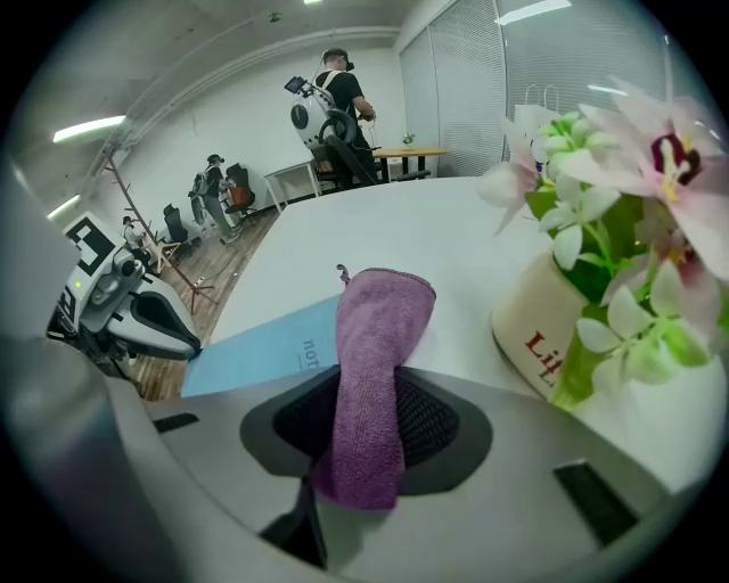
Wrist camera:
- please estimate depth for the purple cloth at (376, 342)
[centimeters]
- It's about 9.8 cm away.
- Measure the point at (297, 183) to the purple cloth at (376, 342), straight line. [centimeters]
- Approximately 396.1 cm.
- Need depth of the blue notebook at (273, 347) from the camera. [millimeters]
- 143 mm from the camera.
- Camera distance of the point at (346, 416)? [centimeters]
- The depth is 7.6 cm.
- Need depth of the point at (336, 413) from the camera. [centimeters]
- About 8.1 cm from the camera.
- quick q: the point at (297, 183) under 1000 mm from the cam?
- no
